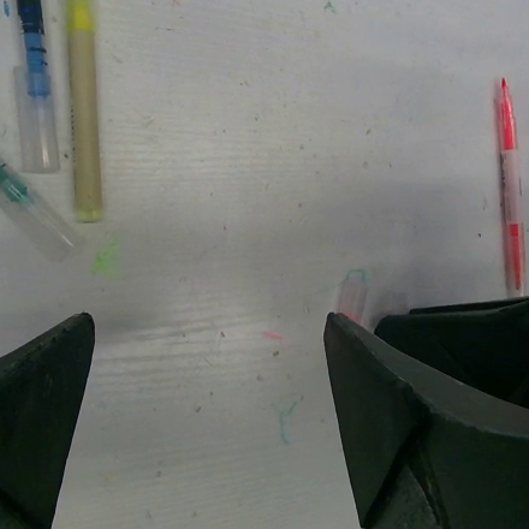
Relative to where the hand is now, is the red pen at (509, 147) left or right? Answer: That's right.
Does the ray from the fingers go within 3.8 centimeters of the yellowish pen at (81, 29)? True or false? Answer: False
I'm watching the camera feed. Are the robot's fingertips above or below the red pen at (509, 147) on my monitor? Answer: The robot's fingertips appear below the red pen at (509, 147) in the photo.
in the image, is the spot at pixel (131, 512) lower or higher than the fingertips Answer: In the image, the spot at pixel (131, 512) appears lower than the fingertips.
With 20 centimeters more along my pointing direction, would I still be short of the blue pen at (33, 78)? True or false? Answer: False
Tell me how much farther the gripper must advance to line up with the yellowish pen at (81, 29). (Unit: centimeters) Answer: Around 12.0 centimeters forward.
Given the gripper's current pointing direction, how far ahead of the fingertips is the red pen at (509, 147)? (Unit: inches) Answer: The red pen at (509, 147): 6.4 inches.
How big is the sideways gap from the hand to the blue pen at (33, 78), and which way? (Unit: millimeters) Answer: Best guess: 76 millimeters left.
